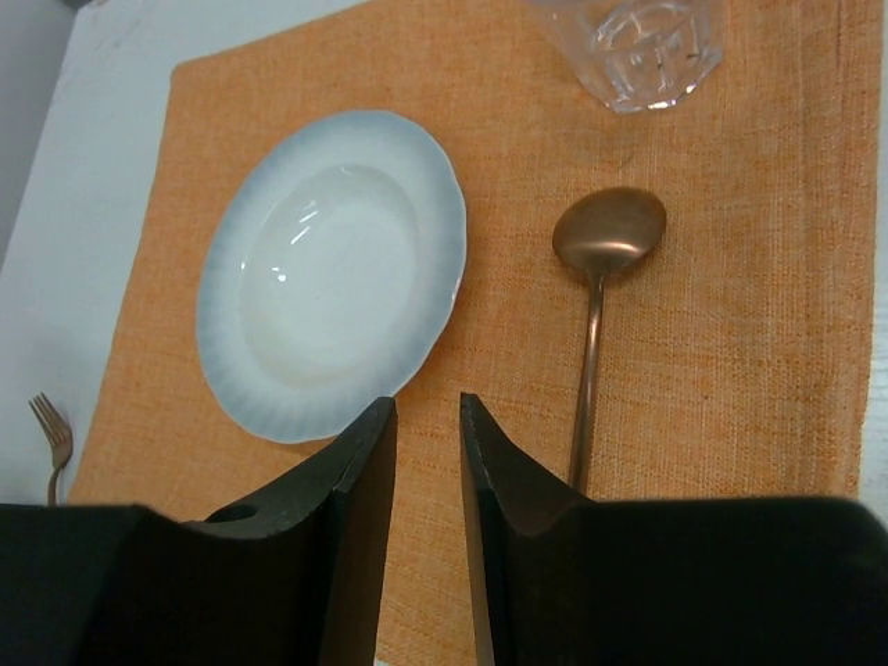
Does the spoon lie closer than 4 inches to the tips of the claw? Return a boolean.
False
Which way, and how far, should the hand shift sideways to be centered on the fork? (Unit: inches) No need to be exact.
12 left
How far does the white plate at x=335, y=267 sit to either side of the jaws? (Unit: inches) No need to be exact.
2 left
Given the gripper's current pointing direction, how far ahead of the fingertips is the white plate? (Unit: inches) No need to be exact. Just the number.
6
How far to go forward till I'm level with the fork? (Unit: inches) No need to be exact. Just the number.
6
